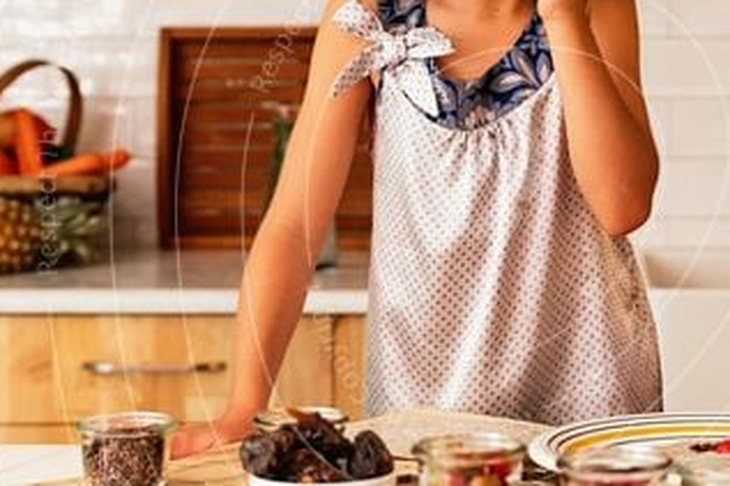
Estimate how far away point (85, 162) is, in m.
3.04
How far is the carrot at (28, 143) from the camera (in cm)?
304.3
